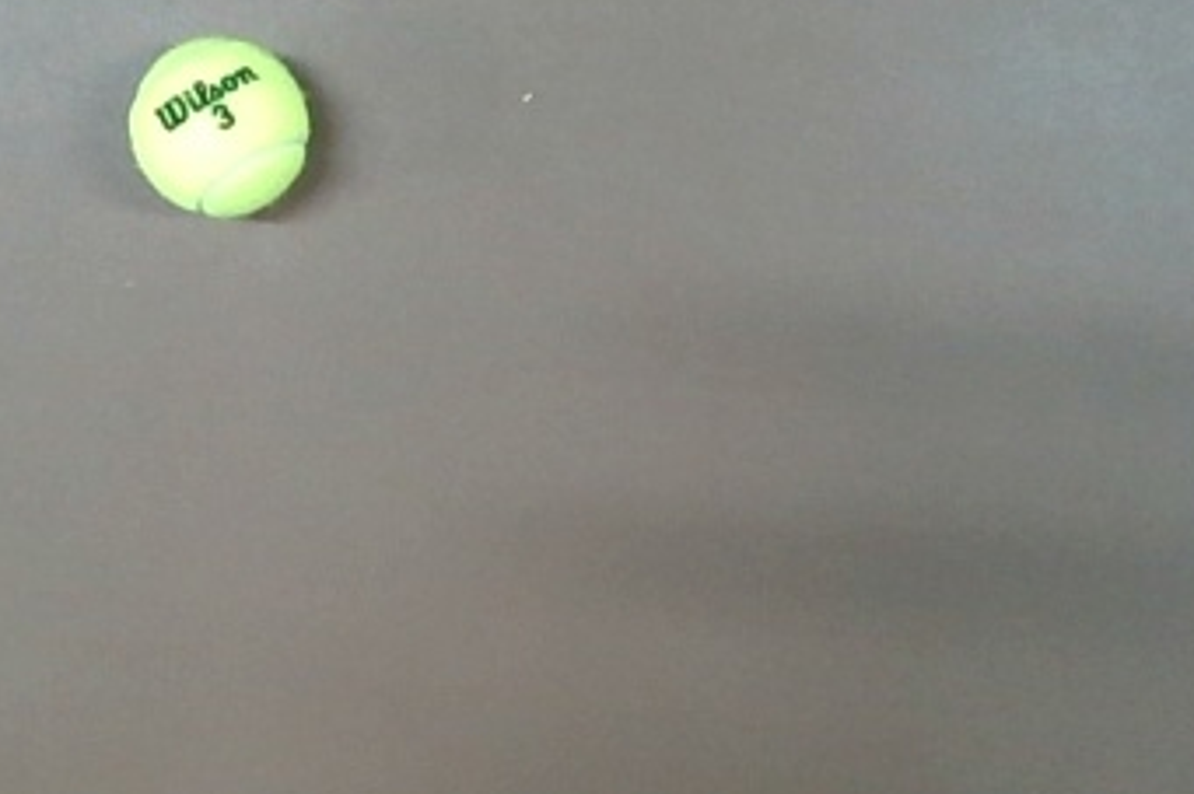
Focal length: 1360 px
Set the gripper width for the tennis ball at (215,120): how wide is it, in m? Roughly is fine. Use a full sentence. Measured across, the tennis ball at (215,120) comes to 0.07 meters.
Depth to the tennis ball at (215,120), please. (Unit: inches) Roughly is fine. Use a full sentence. The tennis ball at (215,120) sits 20 inches from the camera.
